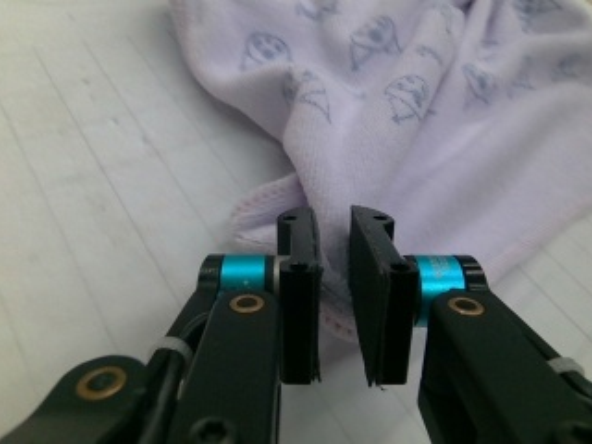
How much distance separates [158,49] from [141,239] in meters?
0.105

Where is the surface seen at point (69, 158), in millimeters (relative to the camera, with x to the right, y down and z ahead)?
(-79, -22, 138)

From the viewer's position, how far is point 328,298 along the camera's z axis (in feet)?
0.343

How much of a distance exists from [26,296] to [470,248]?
0.150m

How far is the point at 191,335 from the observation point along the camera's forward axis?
0.223ft

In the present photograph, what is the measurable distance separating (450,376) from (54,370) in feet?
0.307

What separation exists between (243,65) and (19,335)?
125 mm

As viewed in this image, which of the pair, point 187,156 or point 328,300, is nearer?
point 328,300

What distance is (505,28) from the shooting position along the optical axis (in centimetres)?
23.4

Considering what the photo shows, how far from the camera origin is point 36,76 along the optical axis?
6.16 inches

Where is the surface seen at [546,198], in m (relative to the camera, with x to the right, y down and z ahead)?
(0.117, -0.011, 0.187)

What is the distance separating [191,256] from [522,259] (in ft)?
0.429

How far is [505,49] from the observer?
8.84 inches

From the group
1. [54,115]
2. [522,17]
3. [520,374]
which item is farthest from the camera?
[522,17]

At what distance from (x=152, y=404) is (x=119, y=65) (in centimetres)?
16.0

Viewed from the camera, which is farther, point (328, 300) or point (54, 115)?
point (54, 115)

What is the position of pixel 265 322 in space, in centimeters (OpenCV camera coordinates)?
(-0.5, 1.6, 6.3)

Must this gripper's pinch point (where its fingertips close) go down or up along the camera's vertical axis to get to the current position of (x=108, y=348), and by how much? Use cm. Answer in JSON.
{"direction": "down", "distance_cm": 2.6}

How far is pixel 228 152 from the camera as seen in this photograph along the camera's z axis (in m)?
0.158

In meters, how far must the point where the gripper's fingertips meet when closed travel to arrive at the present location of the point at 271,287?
0.038

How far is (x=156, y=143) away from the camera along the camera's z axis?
15.2 cm

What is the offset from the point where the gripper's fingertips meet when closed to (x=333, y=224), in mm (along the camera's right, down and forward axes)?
(2, -7, 5)

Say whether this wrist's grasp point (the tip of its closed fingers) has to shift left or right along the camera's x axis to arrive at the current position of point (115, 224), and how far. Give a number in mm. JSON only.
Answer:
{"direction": "left", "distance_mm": 66}

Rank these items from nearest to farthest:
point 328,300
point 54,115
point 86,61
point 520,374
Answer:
point 520,374, point 328,300, point 54,115, point 86,61

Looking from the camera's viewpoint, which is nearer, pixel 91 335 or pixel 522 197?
pixel 91 335

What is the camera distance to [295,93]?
0.152 m

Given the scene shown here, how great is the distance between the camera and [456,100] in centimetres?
19.3
